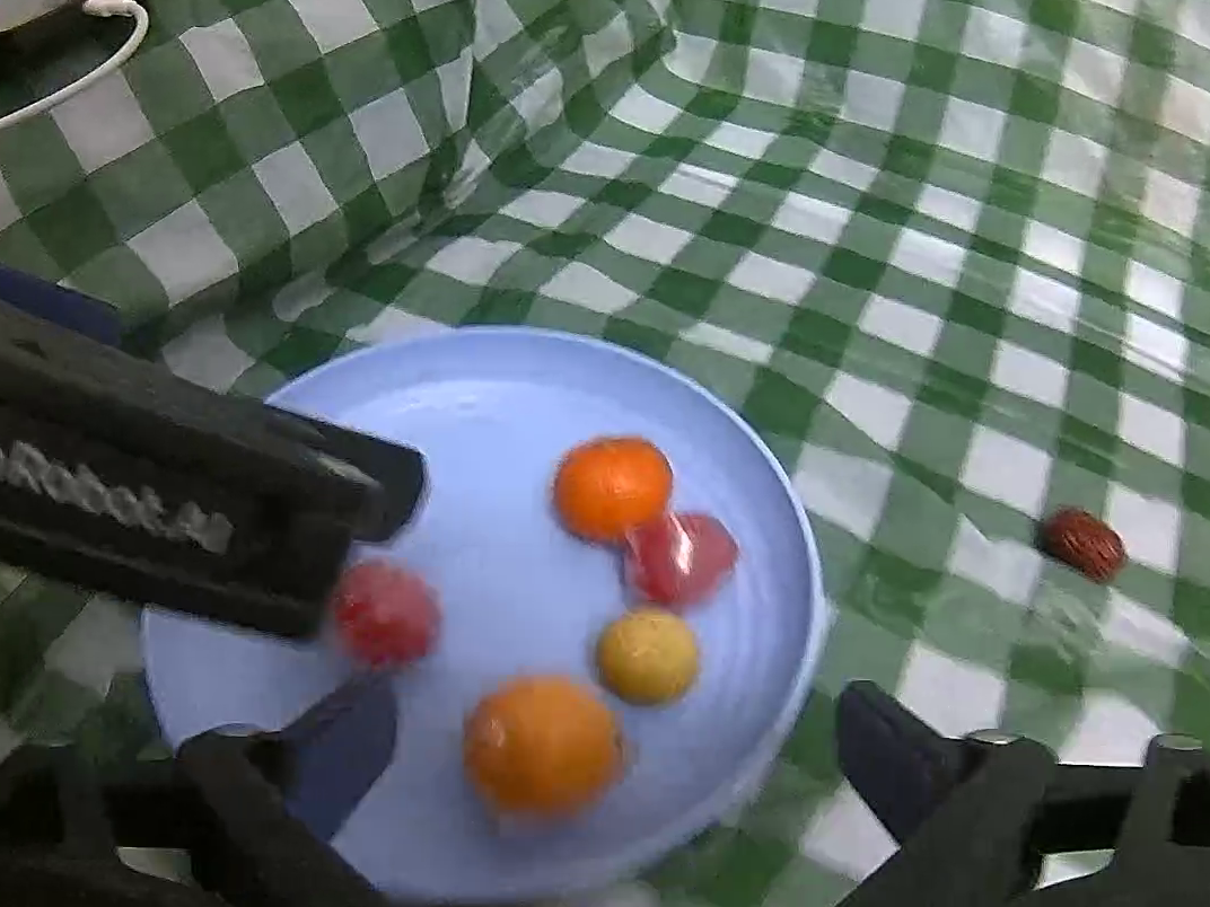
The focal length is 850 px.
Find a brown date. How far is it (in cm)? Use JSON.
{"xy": [1085, 544], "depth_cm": 26.6}
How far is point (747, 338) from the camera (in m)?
0.339
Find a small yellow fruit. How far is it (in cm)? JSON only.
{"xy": [648, 657], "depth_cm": 22.3}
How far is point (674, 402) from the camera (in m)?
0.286
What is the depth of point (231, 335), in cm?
30.2
